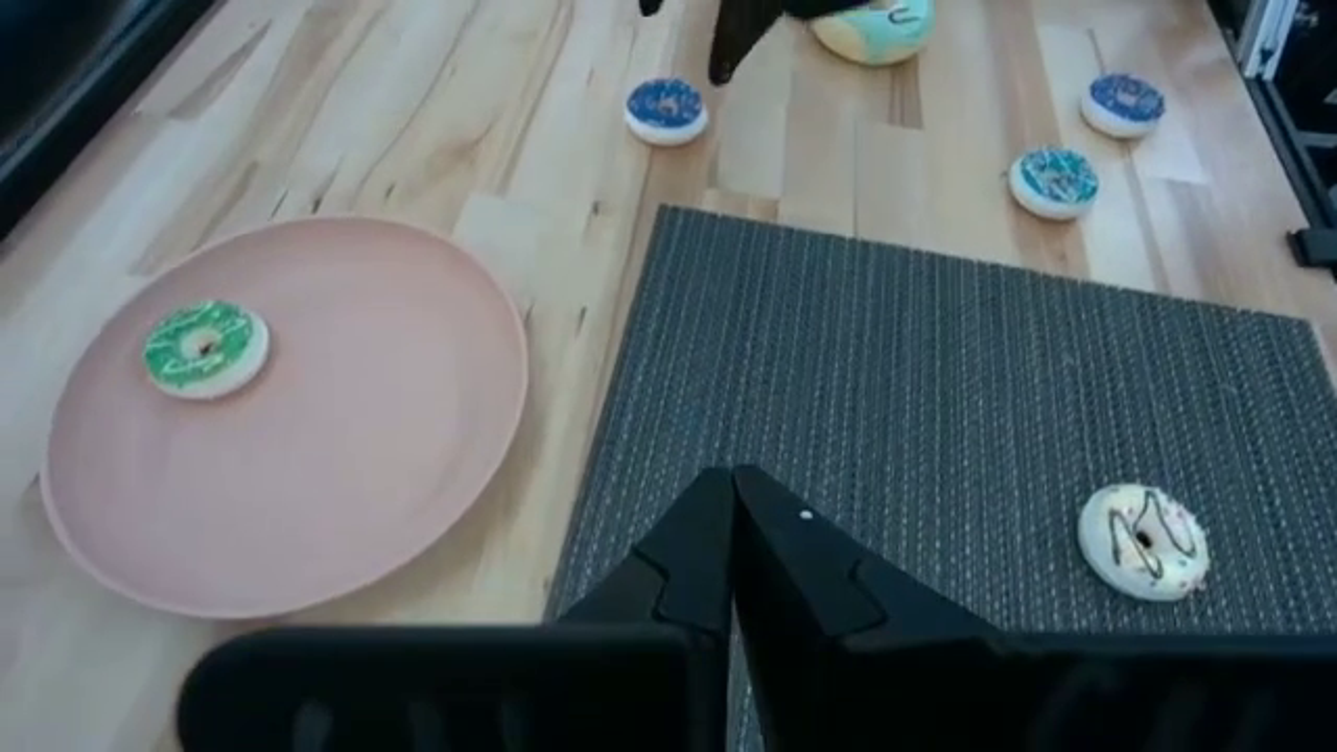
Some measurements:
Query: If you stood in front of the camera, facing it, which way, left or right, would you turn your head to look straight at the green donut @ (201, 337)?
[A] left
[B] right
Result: [B]
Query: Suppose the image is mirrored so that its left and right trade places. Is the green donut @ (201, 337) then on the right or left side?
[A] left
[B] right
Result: [B]
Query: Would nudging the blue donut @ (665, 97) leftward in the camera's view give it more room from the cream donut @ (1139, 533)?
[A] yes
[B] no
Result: [A]
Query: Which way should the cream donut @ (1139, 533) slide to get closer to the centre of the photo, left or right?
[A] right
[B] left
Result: [B]
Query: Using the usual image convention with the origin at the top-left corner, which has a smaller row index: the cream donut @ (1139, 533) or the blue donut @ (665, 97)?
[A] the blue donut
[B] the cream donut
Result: [A]
